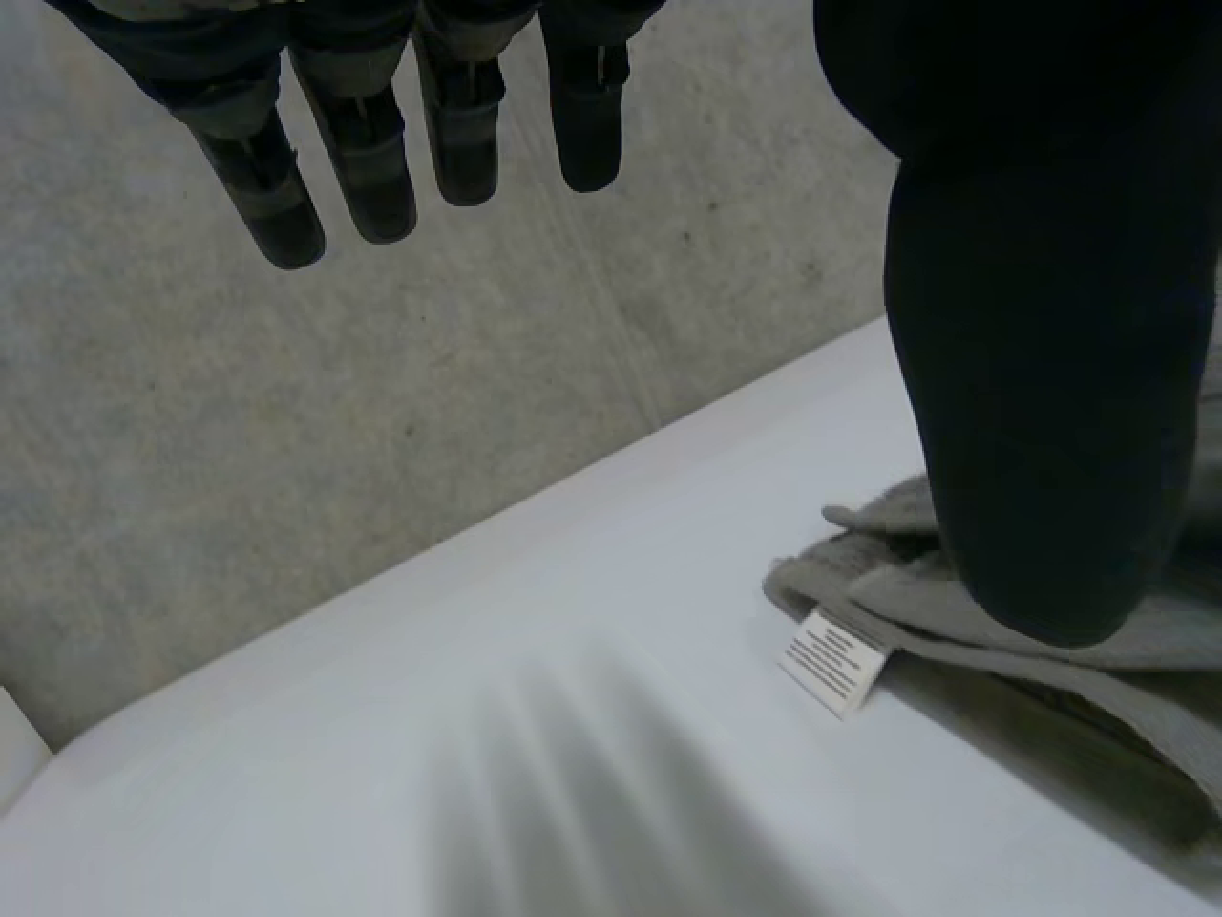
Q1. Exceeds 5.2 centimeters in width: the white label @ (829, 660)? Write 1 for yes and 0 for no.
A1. 0

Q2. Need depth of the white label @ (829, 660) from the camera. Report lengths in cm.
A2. Around 26 centimeters.

